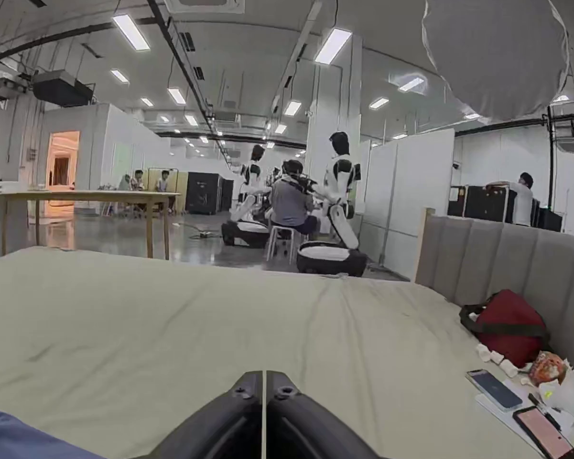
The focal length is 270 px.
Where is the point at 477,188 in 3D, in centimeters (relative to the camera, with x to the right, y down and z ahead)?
(304.2, -72.0, 366.0)

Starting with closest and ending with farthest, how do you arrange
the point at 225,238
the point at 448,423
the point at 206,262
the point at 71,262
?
the point at 448,423
the point at 71,262
the point at 206,262
the point at 225,238

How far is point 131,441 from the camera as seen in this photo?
218mm

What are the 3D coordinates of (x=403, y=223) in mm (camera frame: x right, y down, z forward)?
(1413, -98, 3131)

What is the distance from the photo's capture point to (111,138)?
5853mm

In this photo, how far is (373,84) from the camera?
6600 millimetres

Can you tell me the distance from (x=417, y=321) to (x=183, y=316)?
2.190 feet

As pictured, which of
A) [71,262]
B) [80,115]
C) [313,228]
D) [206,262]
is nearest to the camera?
[71,262]

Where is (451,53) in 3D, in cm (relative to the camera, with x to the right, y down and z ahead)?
(84.6, -91.7, 105.0)

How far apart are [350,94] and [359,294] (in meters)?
6.06

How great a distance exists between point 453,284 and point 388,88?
7.49m

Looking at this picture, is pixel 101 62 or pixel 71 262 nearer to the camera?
pixel 71 262

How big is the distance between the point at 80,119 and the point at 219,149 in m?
4.05

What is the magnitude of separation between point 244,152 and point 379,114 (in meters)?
4.14

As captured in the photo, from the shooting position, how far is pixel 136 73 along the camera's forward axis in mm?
5972

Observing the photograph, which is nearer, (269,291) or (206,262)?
(269,291)

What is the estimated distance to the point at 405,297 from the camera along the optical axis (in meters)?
0.95

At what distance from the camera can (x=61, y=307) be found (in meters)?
0.50

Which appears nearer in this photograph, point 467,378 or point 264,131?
point 467,378

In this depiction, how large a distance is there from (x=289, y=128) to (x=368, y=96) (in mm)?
2491

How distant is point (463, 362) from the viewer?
1.639ft

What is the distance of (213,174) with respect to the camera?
7.35 metres

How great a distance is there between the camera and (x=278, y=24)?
5014 millimetres
